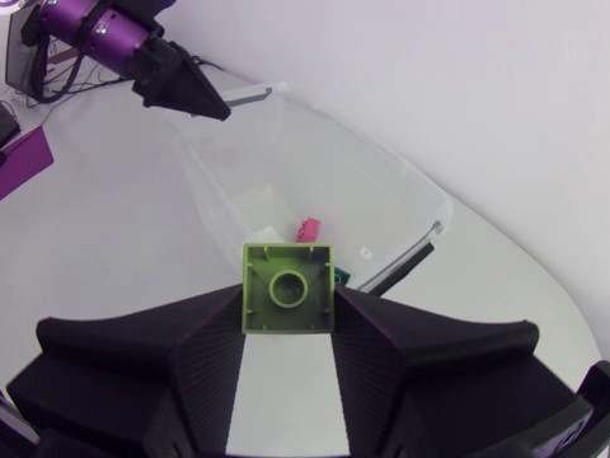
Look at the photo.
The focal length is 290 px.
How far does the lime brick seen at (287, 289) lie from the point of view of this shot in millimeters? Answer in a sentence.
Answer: The estimated depth of the lime brick seen at (287, 289) from the camera is 105 mm.
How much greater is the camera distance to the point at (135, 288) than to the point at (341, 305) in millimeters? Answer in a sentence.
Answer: From the camera, the point at (135, 288) is more distant than the point at (341, 305) by 239 mm.
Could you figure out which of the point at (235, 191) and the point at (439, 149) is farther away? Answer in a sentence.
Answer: In this photo, of the point at (235, 191) and the point at (439, 149), the more distant one is the point at (439, 149).
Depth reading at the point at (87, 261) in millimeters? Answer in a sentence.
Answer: The distance from the camera to the point at (87, 261) is 329 mm.
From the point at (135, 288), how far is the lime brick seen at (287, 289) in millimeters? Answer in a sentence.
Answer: The segment joining the point at (135, 288) and the lime brick seen at (287, 289) has a length of 313 mm.
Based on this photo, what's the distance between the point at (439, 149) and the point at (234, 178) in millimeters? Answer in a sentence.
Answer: Going straight from the point at (439, 149) to the point at (234, 178) covers 404 mm.
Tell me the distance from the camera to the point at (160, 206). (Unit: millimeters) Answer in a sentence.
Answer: The z-distance from the camera to the point at (160, 206) is 415 mm.
